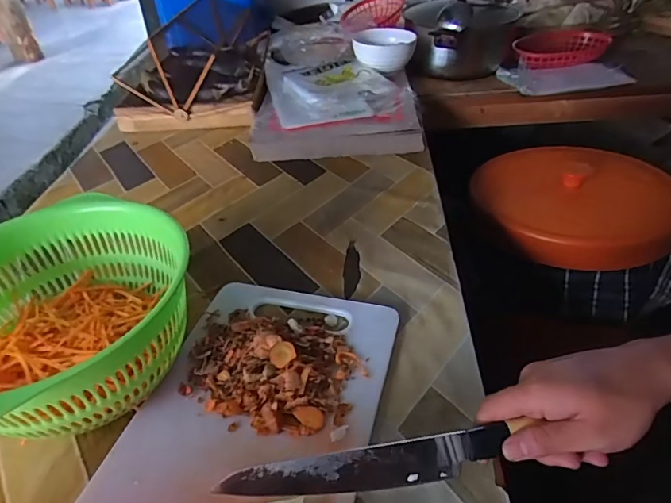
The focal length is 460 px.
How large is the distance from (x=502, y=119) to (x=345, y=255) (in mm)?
572

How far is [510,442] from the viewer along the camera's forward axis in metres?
0.303

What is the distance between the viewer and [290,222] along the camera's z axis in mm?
616

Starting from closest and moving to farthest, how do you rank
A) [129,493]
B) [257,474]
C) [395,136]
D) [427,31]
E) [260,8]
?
[257,474]
[129,493]
[395,136]
[427,31]
[260,8]

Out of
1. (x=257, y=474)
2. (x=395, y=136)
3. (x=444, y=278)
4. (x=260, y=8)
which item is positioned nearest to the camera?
(x=257, y=474)

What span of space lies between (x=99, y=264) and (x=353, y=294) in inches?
10.59

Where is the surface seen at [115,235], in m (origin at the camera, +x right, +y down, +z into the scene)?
(-0.222, -0.016, 0.465)

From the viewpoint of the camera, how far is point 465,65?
931mm

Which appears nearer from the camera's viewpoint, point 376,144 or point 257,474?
point 257,474

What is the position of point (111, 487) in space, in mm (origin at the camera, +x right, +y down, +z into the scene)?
(-170, 179, 350)

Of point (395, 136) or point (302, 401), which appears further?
point (395, 136)

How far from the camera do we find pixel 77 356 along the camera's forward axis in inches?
15.50

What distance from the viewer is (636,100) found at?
0.904 meters

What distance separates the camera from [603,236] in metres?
0.647

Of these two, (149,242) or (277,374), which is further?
(149,242)

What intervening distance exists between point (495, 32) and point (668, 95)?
1.225 ft

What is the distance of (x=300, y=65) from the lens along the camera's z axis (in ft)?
3.058

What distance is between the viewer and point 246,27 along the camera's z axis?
1.068 m

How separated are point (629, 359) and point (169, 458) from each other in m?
0.347

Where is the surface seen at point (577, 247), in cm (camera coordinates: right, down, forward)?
(35.3, -0.6, 65.9)

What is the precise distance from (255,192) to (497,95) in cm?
54.1

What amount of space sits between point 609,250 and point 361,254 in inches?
14.58

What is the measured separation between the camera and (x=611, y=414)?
27.9 cm
